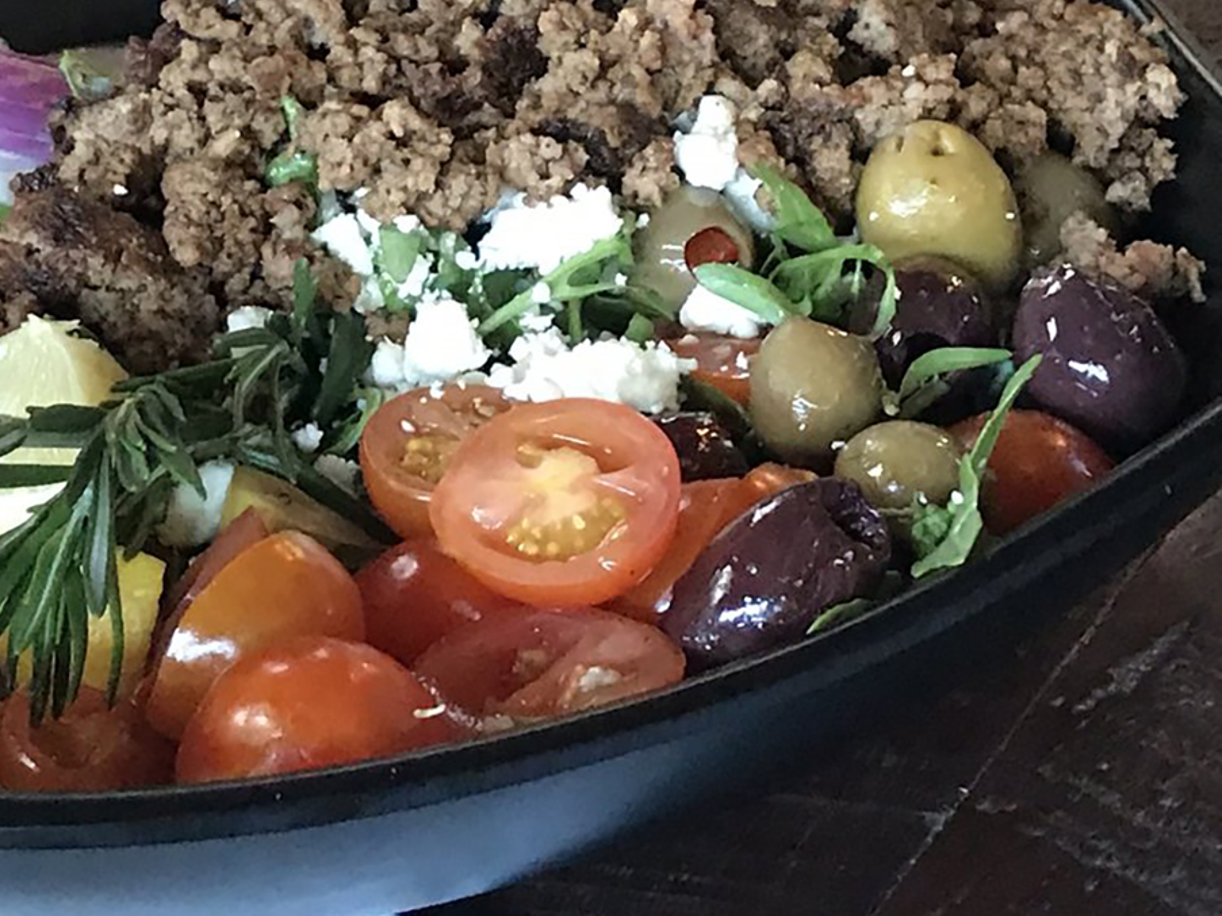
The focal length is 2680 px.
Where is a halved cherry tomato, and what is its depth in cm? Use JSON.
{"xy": [307, 712], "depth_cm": 27.4}
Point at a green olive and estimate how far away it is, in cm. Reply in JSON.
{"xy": [939, 200], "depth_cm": 32.8}
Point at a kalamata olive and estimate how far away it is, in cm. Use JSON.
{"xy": [777, 571], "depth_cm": 28.3}
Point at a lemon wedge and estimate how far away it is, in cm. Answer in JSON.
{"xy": [12, 394], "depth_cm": 31.3}
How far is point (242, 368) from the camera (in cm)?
31.6
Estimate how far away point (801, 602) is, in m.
0.282
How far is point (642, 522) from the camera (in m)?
0.291
